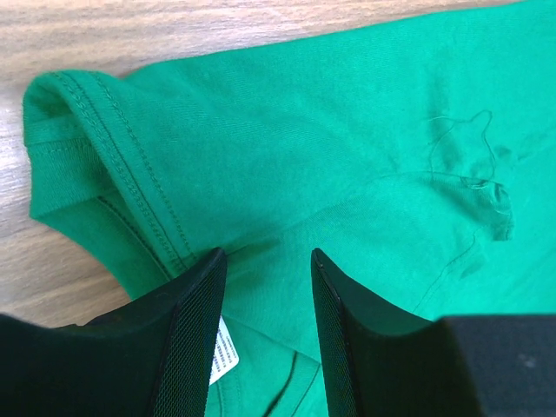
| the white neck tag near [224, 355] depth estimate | 15.8 cm |
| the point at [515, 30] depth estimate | 21.6 cm |
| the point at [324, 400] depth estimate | 20.4 cm |
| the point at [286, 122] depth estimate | 15.2 cm |
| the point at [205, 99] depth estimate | 13.3 cm |
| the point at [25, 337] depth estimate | 3.9 cm |
